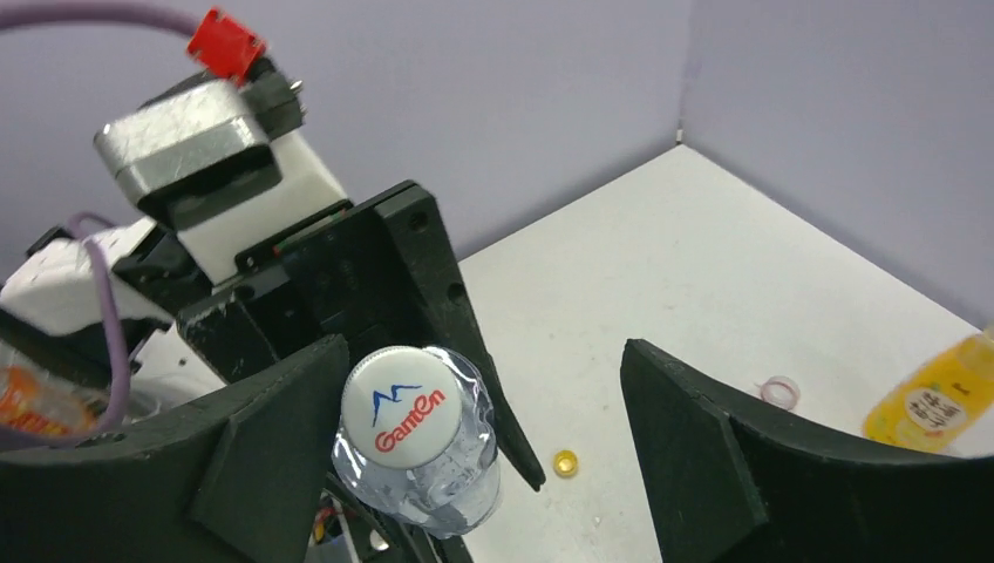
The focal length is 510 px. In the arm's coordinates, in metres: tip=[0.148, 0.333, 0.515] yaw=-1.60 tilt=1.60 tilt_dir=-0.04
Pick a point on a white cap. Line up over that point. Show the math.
White cap: pixel (402, 401)
Going straight down, the gripper lands at: (514, 431)
Gap right in the image ≈ -0.021 m
Gap up in the image ≈ -0.019 m (measured parallel to the ground, though from here the point appears above the landing spot)
Image right, in the arm's axes = (cos(yaw), sin(yaw)) = (cos(-1.60), sin(-1.60)) = (-0.029, -1.000)
Image up, in the arm's axes = (-sin(yaw), cos(yaw)) = (1.000, -0.029)
Move = gap right × image right + gap up × image up = -0.021 × (-0.029, -1.000) + (-0.019) × (1.000, -0.029) = (-0.018, 0.022) m
Goal = tip + move = (0.148, 0.333) + (-0.018, 0.022) = (0.130, 0.355) m
Length of the move = √((-0.018)² + 0.022²) = 0.028 m
Lined up before the move (within 0.02 m)? 0.028 ≥ 0.02, so no
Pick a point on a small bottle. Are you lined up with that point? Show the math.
Small bottle: pixel (415, 439)
Going straight down, the gripper lands at: (514, 431)
Gap right in the image ≈ -0.019 m
Gap up in the image ≈ -0.027 m
Image right, in the arm's axes = (cos(yaw), sin(yaw)) = (cos(-1.60), sin(-1.60)) = (-0.029, -1.000)
Image up, in the arm's axes = (-sin(yaw), cos(yaw)) = (1.000, -0.029)
Move = gap right × image right + gap up × image up = -0.019 × (-0.029, -1.000) + (-0.027) × (1.000, -0.029) = (-0.026, 0.020) m
Goal = tip + move = (0.148, 0.333) + (-0.026, 0.020) = (0.122, 0.353) m
Length of the move = √((-0.026)² + 0.020²) = 0.033 m
Lined up (within 0.02 m)? 0.033 ≥ 0.02, so no
